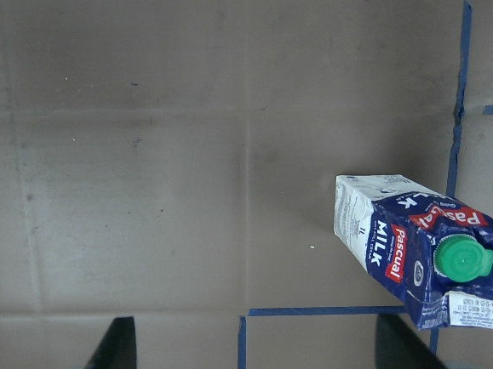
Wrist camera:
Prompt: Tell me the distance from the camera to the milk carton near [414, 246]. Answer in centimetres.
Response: 28.3

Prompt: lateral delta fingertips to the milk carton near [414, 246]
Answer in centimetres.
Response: right: 12.3

